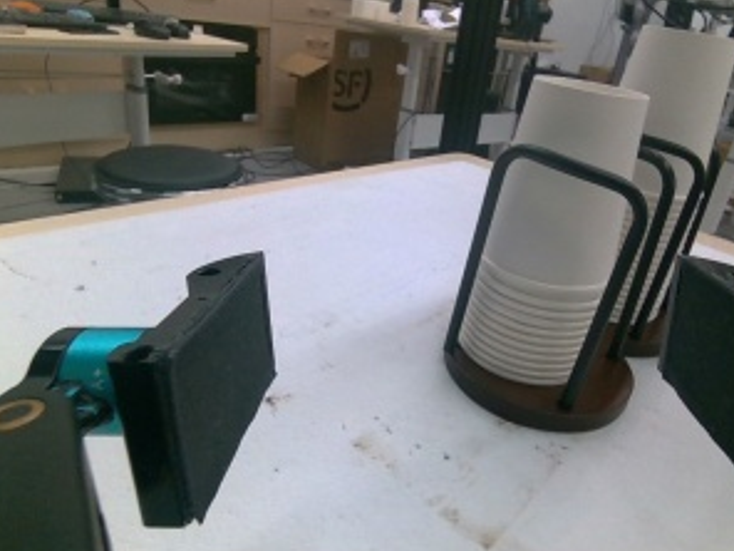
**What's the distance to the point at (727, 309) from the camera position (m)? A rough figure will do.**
It's roughly 0.08 metres from the lens.

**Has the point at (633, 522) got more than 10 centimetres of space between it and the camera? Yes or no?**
Yes.

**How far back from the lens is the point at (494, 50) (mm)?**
It's roughly 1581 millimetres from the lens.

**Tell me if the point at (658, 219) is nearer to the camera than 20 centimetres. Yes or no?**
No.

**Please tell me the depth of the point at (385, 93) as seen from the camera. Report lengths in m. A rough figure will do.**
Estimated at 2.76 metres.

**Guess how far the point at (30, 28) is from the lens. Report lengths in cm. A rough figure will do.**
The depth is 133 centimetres.

